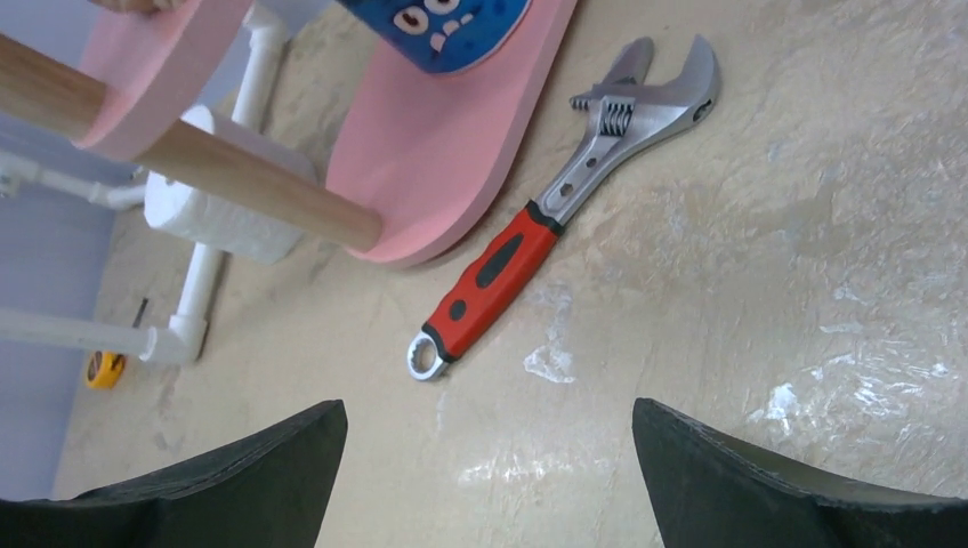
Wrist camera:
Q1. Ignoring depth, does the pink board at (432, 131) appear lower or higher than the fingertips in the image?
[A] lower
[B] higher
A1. B

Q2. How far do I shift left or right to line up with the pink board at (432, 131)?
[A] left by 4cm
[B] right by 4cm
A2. A

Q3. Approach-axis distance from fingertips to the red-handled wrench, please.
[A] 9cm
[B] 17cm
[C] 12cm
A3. B

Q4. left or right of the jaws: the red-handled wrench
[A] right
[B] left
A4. A

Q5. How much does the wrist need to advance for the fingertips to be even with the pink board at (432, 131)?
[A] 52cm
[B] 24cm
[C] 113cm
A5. B

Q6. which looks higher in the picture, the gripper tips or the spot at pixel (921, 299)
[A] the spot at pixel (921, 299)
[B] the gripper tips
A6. A

